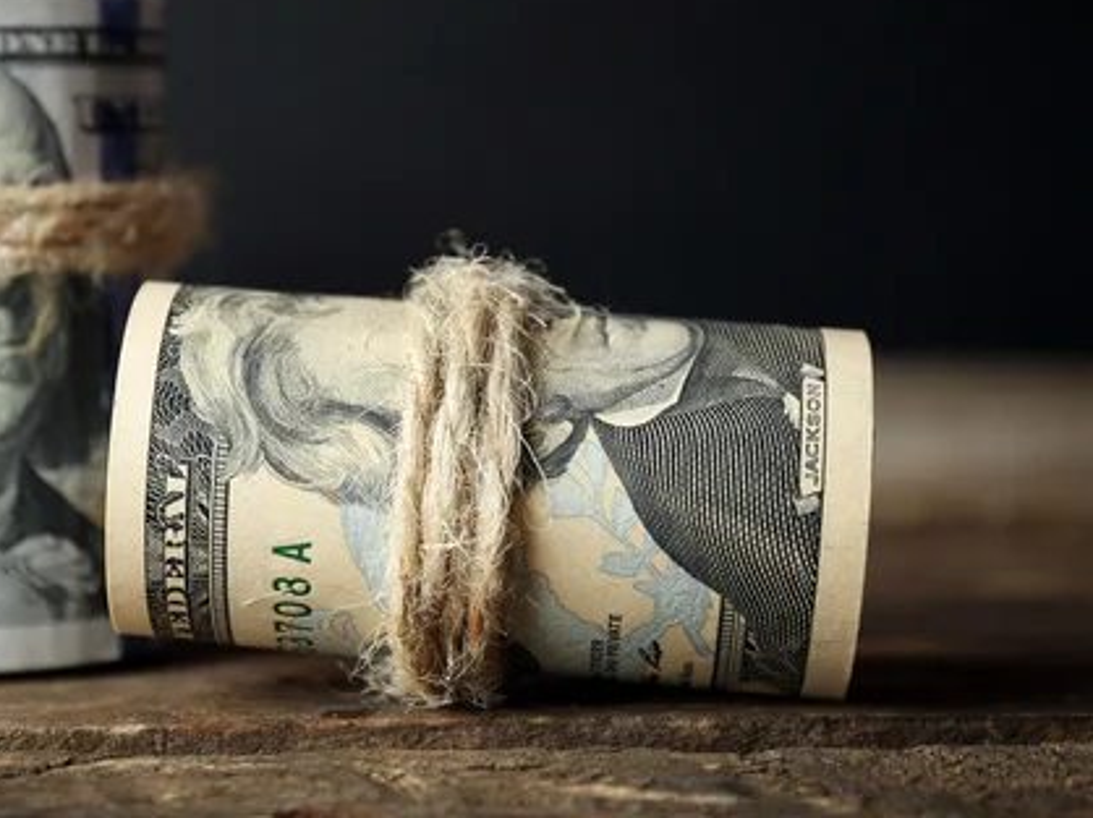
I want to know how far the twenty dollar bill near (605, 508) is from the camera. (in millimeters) 291 millimeters
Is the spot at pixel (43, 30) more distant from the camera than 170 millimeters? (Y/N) Y
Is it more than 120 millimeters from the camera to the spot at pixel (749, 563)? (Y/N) Y
